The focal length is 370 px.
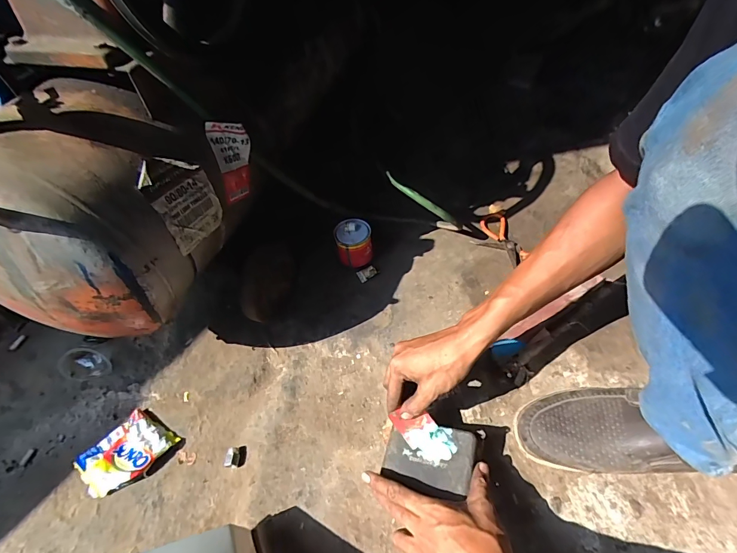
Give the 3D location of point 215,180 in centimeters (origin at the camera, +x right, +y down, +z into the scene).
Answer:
(-20.8, -13.0, 50.8)

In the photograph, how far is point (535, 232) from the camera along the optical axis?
79.3 centimetres

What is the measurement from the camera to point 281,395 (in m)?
0.615

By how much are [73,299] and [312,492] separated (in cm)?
38.0

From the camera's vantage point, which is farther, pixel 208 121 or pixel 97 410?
pixel 97 410

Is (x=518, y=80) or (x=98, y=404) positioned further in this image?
(x=518, y=80)

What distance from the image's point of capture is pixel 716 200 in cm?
18.4

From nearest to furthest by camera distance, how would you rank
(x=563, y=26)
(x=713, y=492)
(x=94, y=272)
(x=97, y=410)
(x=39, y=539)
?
(x=94, y=272) → (x=713, y=492) → (x=39, y=539) → (x=97, y=410) → (x=563, y=26)

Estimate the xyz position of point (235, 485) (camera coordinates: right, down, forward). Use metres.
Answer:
(-0.193, 0.301, 0.539)

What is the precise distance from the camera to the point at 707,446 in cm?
35.5

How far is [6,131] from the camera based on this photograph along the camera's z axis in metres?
0.376

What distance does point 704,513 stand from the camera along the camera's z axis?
44.1cm

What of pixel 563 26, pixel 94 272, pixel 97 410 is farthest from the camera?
pixel 563 26

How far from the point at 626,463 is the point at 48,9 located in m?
0.835

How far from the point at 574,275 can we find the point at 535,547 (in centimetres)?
31.8

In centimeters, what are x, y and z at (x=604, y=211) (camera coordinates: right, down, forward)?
(25.7, -7.1, 40.6)

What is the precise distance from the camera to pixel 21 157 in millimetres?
360

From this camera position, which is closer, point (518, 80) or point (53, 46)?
point (53, 46)

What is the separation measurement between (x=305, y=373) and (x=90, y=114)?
0.460 m

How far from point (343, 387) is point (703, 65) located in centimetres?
55.7

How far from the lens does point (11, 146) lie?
36.7 centimetres

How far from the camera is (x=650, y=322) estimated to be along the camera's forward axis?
284 millimetres

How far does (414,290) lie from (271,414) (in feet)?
1.069
